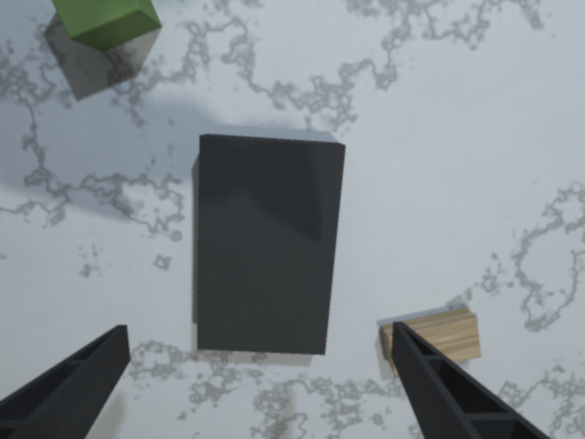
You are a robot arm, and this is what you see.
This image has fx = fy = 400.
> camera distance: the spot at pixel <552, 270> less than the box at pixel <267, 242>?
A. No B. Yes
A.
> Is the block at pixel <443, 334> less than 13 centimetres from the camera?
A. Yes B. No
B.
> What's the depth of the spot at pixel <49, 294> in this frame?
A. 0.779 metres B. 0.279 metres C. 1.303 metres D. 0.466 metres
B.
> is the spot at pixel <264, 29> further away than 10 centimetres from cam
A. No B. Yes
B.
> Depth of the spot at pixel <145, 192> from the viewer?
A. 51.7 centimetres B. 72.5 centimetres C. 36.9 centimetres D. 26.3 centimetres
D.
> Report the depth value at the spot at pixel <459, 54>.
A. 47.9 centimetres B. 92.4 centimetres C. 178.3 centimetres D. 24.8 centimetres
D.
